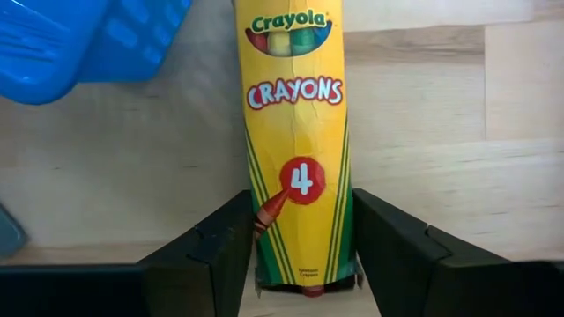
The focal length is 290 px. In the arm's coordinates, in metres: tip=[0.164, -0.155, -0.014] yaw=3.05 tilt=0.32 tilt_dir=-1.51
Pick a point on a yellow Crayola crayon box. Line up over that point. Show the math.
Yellow Crayola crayon box: pixel (300, 151)
Where the gripper would land: (309, 207)
Error right in the picture ≈ -0.003 m
Error up in the picture ≈ 0.022 m
Picture right, in the arm's axes = (cos(yaw), sin(yaw)) = (cos(3.05), sin(3.05)) = (-0.996, 0.091)
Picture up, in the arm's axes = (-sin(yaw), cos(yaw)) = (-0.091, -0.996)
Move = error right × picture right + error up × picture up = -0.003 × (-0.996, 0.091) + 0.022 × (-0.091, -0.996) = (0.001, -0.022) m
Goal = tip + move = (0.164, -0.155) + (0.001, -0.022) = (0.165, -0.177) m
Length of the move = √(0.001² + (-0.022)²) = 0.022 m
Already lined up (within 0.02 m)? 0.022 ≥ 0.02, so no
